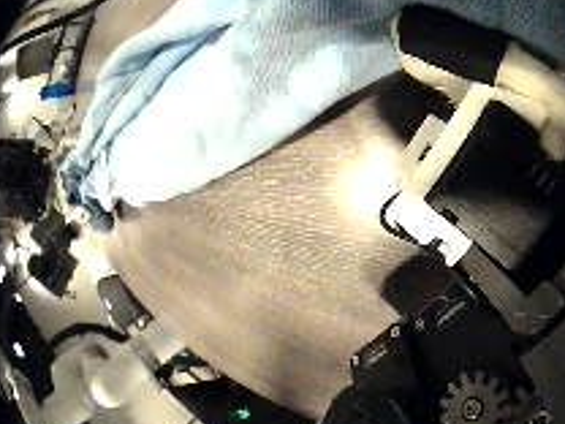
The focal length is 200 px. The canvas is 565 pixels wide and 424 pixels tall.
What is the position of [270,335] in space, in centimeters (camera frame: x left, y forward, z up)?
(1.4, 15.7, -10.3)

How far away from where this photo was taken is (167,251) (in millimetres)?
217

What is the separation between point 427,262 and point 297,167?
0.256 feet

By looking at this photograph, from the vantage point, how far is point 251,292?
15.1 centimetres

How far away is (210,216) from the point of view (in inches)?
5.98

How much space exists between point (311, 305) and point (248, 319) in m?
0.07

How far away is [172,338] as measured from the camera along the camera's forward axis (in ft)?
1.46

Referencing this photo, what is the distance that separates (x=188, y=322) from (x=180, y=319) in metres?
0.03

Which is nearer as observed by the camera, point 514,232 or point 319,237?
point 514,232

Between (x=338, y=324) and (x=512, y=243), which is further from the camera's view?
(x=338, y=324)

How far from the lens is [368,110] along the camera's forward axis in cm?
7.6

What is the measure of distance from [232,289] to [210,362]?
0.712 feet

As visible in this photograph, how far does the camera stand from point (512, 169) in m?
0.05

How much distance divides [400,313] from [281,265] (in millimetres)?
76

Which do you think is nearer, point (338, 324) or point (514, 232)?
point (514, 232)

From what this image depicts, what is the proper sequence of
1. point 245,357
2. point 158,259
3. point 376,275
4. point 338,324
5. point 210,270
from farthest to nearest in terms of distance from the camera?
1. point 158,259
2. point 245,357
3. point 210,270
4. point 338,324
5. point 376,275

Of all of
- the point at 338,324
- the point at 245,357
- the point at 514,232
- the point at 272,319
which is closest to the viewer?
the point at 514,232

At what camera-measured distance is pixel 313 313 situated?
0.12 m

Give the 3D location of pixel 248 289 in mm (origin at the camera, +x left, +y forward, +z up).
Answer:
(27, 152, -58)

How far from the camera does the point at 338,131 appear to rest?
86mm

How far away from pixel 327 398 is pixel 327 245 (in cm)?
16.8

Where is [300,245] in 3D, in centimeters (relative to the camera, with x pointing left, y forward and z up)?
(-0.9, 11.4, -1.9)

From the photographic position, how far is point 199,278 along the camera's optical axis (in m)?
0.19
